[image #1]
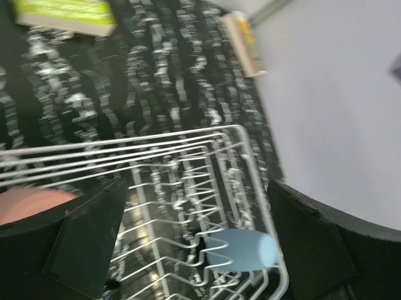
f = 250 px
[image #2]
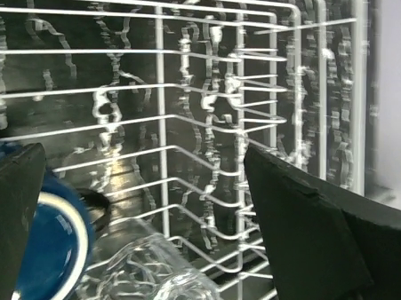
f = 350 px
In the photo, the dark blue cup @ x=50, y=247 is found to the left of the gripper.
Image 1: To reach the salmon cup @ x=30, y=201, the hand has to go left.
